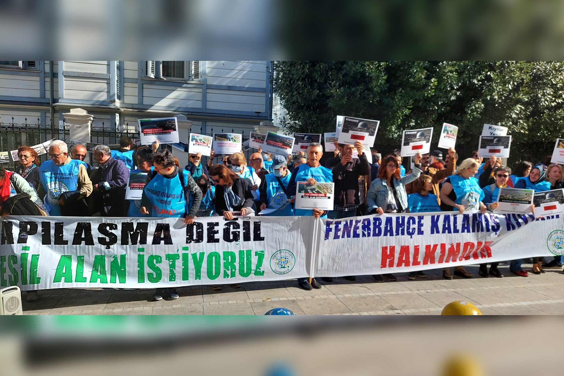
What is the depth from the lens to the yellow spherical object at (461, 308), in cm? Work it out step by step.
Edges: (441, 312), (481, 312)
True size parallel to the image plane ≈ 28.9 cm
Size in pixels = 481 - 441 = 40 px
Focal length ≈ 430 px
Distance = focal length · true size / size in pixels = 430 · 28.9 / 40 = 310.7 cm
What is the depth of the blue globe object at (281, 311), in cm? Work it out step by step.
Edges: (264, 313), (294, 314)
True size parallel to the image plane ≈ 20.0 cm
Size in pixels = √((294 - 264)² + (314 - 313)²) = 30 px
Distance = focal length · true size / size in pixels = 430 · 20.0 / 30 = 286.7 cm
